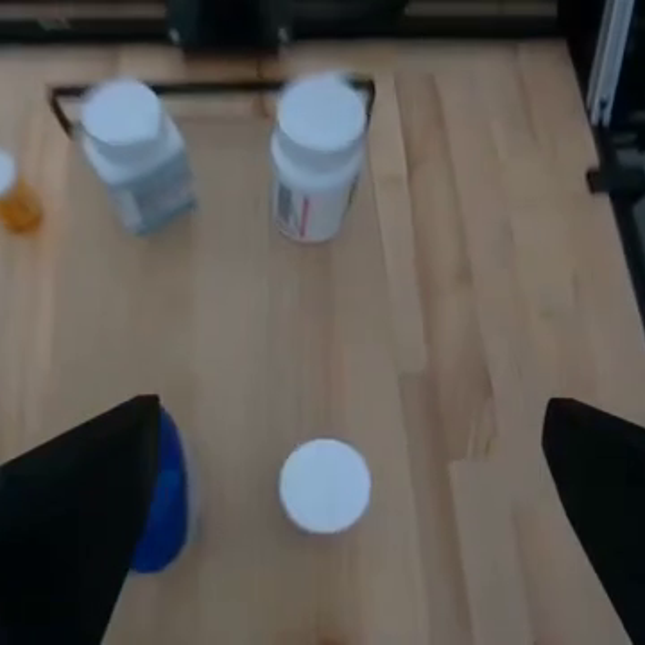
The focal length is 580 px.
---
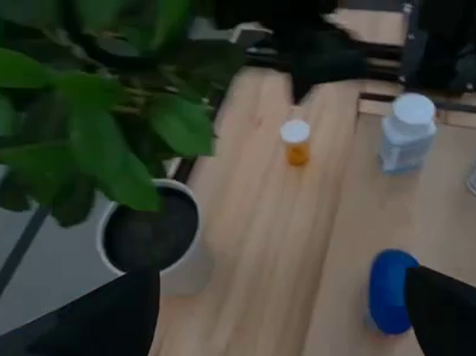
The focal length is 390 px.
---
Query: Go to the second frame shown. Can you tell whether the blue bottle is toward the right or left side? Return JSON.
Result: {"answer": "right"}
